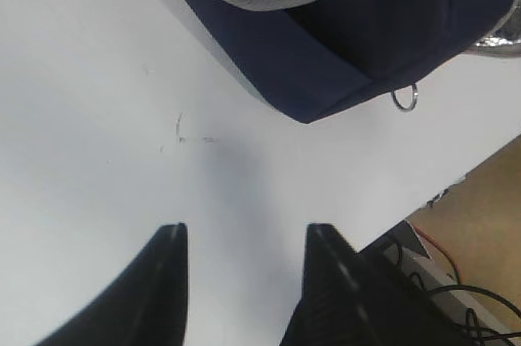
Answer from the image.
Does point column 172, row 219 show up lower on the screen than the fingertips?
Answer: no
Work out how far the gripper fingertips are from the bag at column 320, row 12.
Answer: 17.5 cm
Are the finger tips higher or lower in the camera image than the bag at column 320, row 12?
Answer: lower
